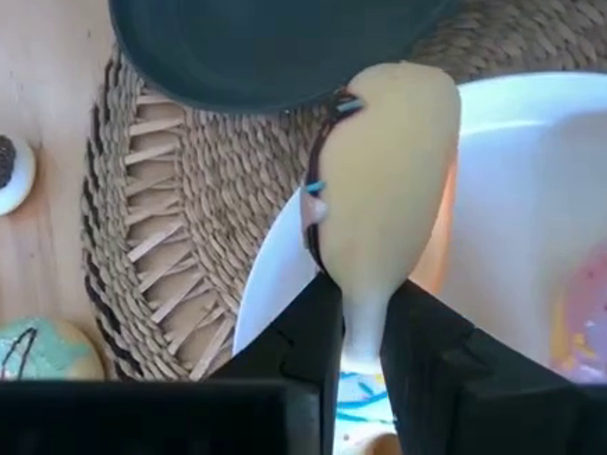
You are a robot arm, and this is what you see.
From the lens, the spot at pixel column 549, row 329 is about 14.7 cm away.
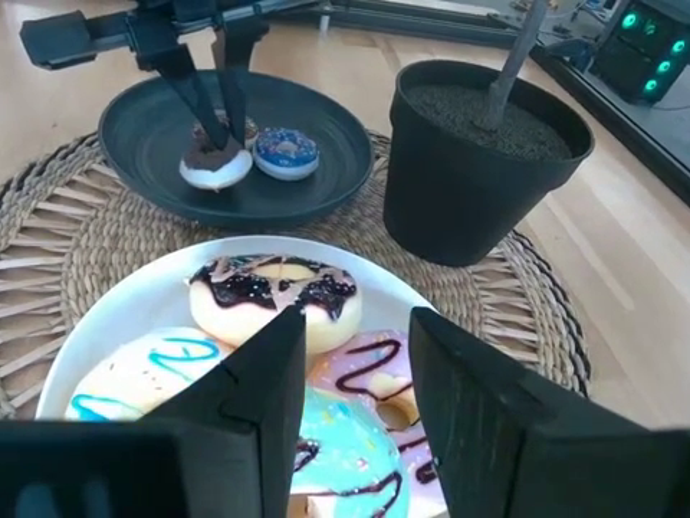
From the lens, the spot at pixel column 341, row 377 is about 20.4 cm away.
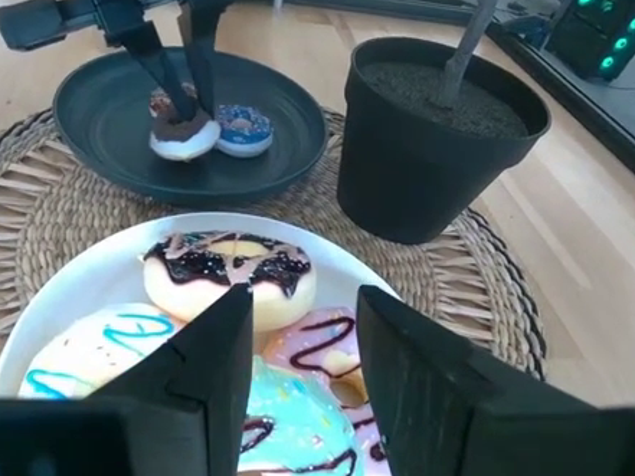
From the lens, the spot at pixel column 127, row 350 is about 18.5 cm away.
